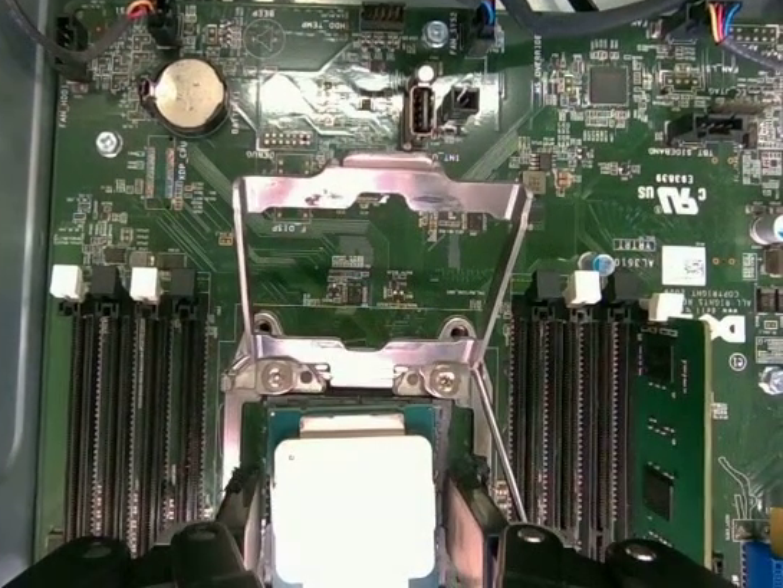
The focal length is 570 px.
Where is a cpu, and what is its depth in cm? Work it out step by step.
Position in the image: (354, 503)
Edge pixels: (272, 511), (434, 511)
Apparent size = 434 - 272 = 162 px
Real size ≈ 4.2 cm
Depth = focal length × real size / apparent size = 570 × 4.2 / 162 = 14.8 cm
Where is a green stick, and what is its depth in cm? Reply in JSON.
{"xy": [661, 444], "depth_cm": 14.4}
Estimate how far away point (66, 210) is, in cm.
16.4
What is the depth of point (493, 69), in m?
0.17
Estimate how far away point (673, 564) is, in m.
0.09
